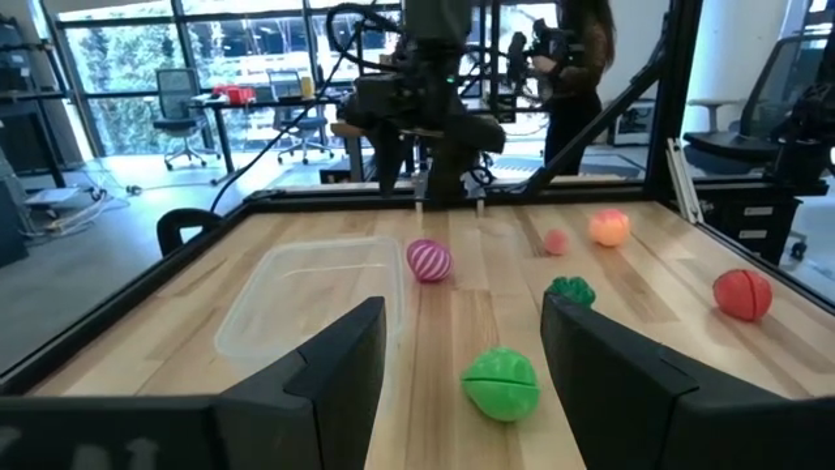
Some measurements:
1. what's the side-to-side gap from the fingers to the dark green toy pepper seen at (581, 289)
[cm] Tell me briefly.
About 13.8cm to the right, I think.
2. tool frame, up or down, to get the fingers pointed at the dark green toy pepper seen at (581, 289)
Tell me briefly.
You'd move down.
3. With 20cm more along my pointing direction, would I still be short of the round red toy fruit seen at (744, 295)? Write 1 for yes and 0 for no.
1
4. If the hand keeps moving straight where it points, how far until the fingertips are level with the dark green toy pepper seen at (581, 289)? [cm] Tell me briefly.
25.9cm forward.
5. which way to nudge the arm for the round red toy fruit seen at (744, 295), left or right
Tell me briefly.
I'm going with right.
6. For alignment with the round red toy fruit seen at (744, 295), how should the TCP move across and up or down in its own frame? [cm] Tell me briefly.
Move 29.4cm to the right and 12.9cm down.
